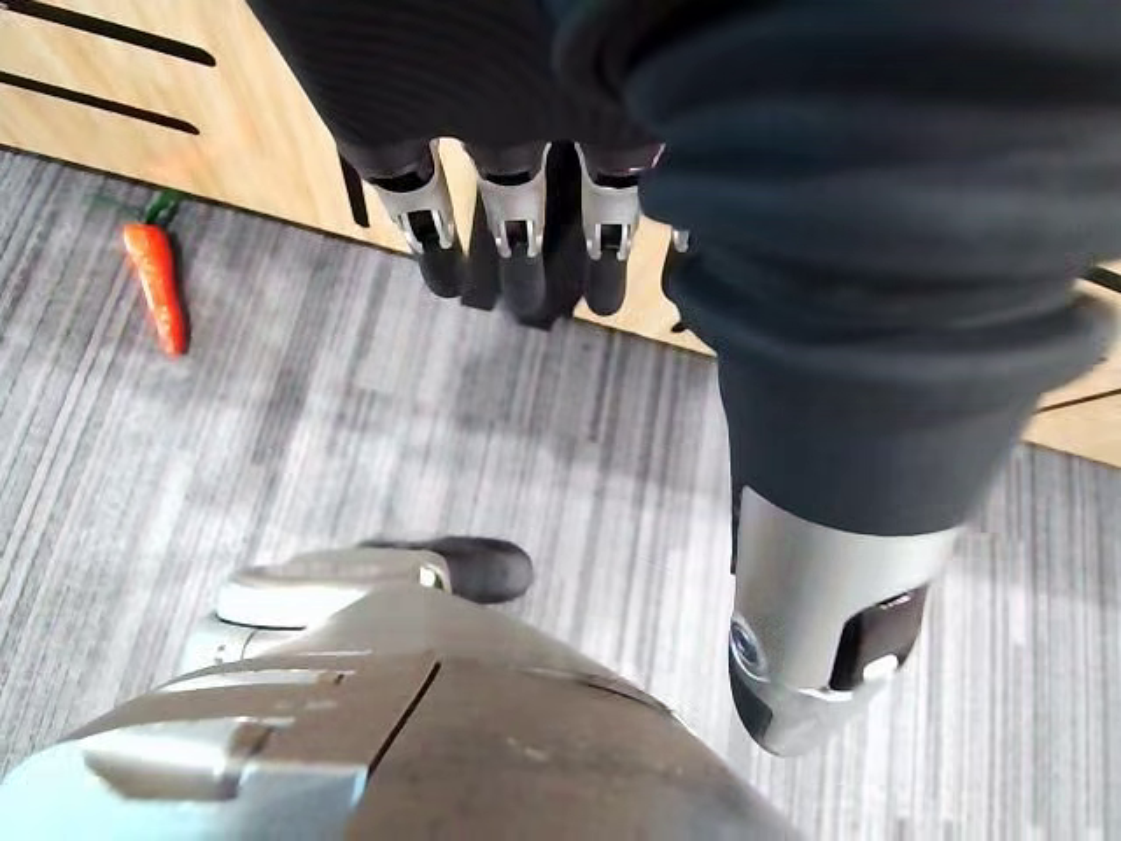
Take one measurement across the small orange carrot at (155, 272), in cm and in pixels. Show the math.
True size ≈ 17.5 cm
Edges: (152, 201), (160, 346)
Size in the image = √((160 − 152)² + (346 − 201)²) = 145 px
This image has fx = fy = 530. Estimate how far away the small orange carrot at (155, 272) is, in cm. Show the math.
Depth = focal length × true size ÷ size in the image = 530 × 17.5 ÷ 145 = 64.0 cm
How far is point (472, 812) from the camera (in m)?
0.11
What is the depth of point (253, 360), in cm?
60.4
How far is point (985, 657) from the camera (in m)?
0.73
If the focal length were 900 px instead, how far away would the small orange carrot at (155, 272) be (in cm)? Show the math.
Depth = focal length × true size ÷ size in the image = 900 × 17.5 ÷ 145 = 108.6 cm
